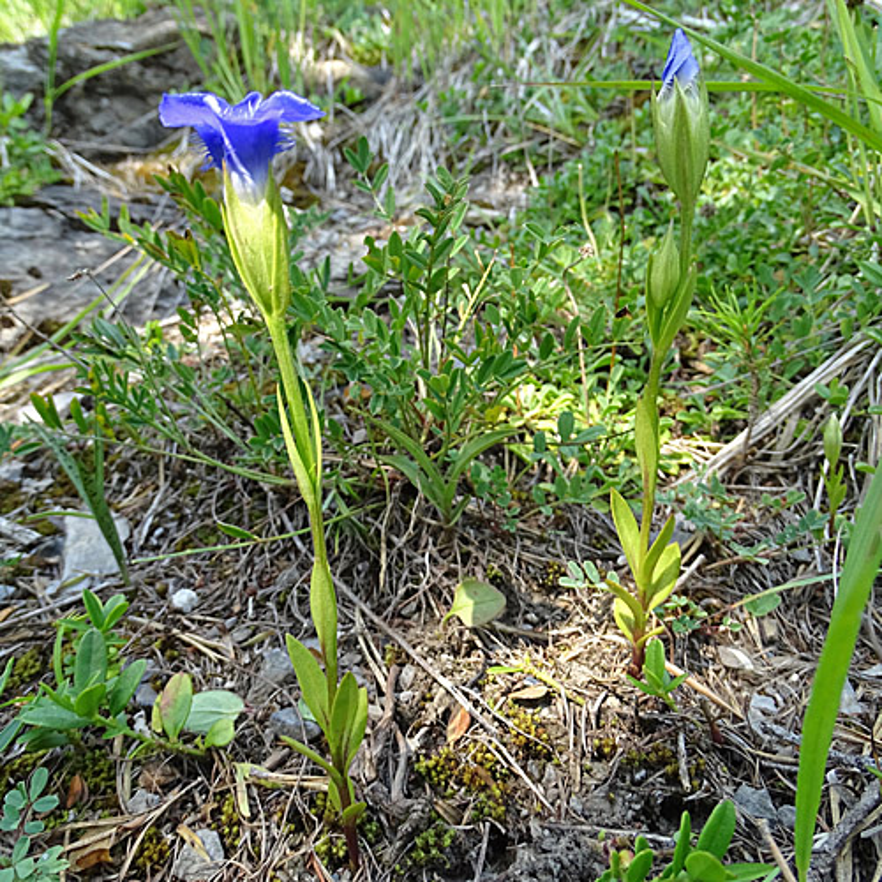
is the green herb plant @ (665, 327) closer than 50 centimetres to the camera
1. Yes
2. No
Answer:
1. Yes
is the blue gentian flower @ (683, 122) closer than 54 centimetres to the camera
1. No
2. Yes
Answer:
2. Yes
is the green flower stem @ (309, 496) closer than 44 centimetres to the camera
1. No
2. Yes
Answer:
2. Yes
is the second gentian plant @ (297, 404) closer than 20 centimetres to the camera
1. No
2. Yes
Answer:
1. No
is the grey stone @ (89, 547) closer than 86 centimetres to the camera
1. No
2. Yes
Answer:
2. Yes
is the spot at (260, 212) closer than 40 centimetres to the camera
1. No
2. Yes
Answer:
2. Yes
